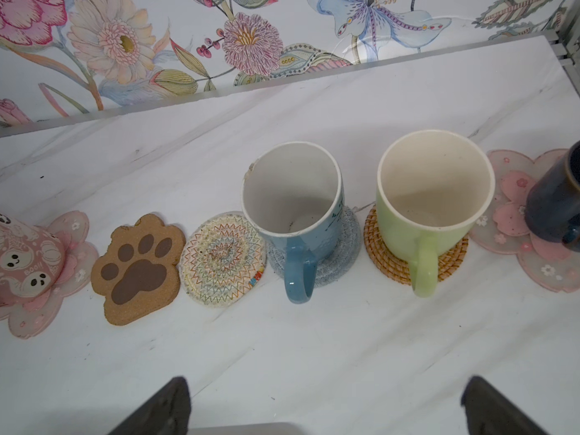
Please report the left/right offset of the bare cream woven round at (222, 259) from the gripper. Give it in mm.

113 to the left

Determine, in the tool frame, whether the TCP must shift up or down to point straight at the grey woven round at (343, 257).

down

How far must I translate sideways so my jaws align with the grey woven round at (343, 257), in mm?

24 to the right

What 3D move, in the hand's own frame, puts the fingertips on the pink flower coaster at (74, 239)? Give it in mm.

325 to the left, 85 down, 267 forward

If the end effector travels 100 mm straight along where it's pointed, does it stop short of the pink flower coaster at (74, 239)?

yes

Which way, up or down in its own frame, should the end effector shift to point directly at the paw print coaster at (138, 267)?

down

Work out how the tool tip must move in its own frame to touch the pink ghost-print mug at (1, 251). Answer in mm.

331 to the left, 57 down, 191 forward

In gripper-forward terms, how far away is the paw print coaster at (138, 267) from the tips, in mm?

221

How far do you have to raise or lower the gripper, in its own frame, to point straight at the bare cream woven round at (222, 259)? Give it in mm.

81 down

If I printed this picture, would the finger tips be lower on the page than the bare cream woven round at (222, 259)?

yes

